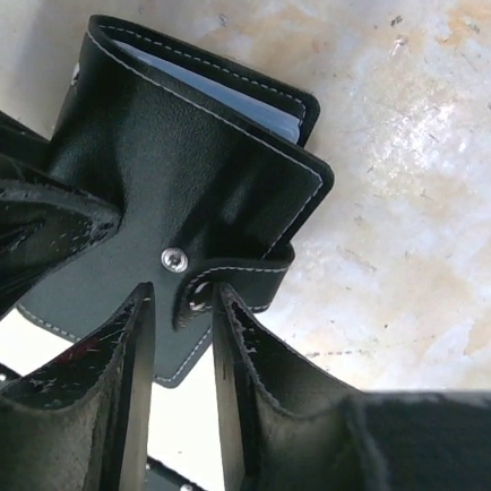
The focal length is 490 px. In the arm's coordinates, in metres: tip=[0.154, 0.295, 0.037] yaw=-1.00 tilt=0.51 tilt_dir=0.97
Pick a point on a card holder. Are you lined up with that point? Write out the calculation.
Card holder: at (181, 135)
Going straight down, the gripper lands at: (184, 290)
Error right in the picture ≈ -0.002 m
Error up in the picture ≈ 0.047 m
Picture right, in the arm's axes = (cos(yaw), sin(yaw)) = (cos(-1.00), sin(-1.00)) = (0.540, -0.841)
Picture up, in the arm's axes = (-sin(yaw), cos(yaw)) = (0.841, 0.540)
Move = error right · picture right + error up · picture up = -0.002 · (0.540, -0.841) + 0.047 · (0.841, 0.540) = (0.038, 0.027) m
Goal = tip + move = (0.154, 0.295) + (0.038, 0.027) = (0.192, 0.322) m
Length of the move = √(0.038² + 0.027²) = 0.047 m
Lined up (within 0.02 m)? 0.047 ≥ 0.02, so no
